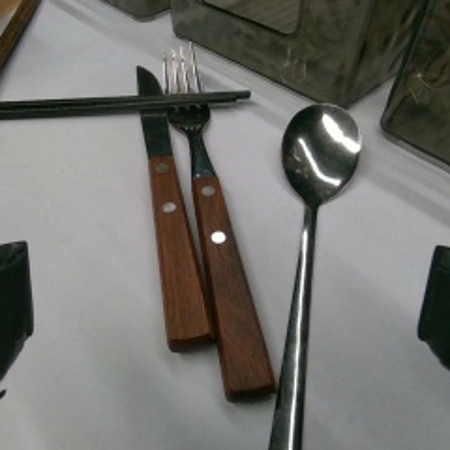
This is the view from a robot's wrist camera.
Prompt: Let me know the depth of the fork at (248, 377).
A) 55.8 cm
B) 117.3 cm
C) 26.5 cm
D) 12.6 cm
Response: D) 12.6 cm

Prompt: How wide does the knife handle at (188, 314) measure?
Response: 1.4 cm

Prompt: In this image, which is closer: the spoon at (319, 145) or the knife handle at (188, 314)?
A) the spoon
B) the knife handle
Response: B) the knife handle

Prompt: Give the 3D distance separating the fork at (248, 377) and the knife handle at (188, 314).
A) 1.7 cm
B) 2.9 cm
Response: B) 2.9 cm

